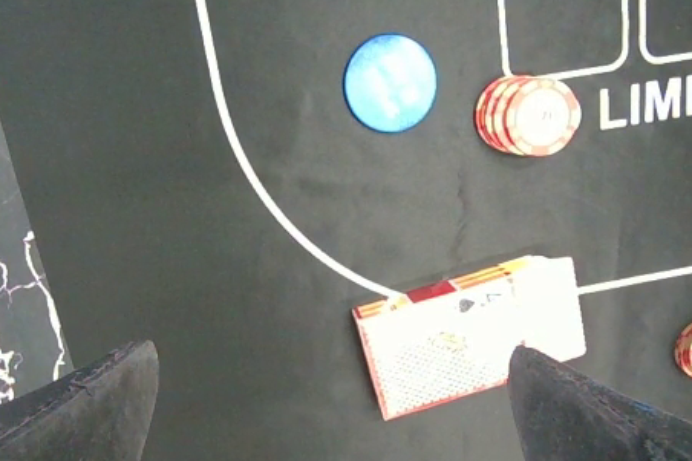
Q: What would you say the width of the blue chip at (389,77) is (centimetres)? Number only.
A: 4.8
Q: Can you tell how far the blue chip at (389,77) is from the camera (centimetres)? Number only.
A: 31.1
